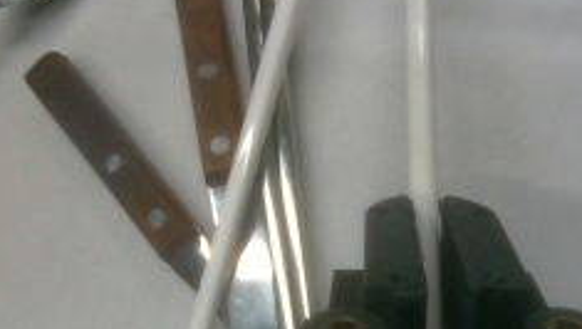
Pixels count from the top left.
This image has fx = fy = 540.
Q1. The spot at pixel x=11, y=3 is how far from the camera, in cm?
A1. Around 23.2 centimeters

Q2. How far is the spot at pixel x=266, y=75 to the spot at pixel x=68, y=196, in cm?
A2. Around 7.8 centimeters

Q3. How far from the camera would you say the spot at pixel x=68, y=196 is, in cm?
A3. Around 19.0 centimeters

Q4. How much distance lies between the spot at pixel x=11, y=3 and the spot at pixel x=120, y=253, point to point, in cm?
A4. Around 12.0 centimeters

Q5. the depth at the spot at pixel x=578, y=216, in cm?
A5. Around 12.4 centimeters

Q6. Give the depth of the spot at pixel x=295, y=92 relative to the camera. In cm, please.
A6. Around 17.2 centimeters

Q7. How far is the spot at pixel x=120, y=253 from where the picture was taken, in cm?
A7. Around 17.3 centimeters

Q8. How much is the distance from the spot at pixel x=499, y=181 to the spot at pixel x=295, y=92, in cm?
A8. Around 6.9 centimeters

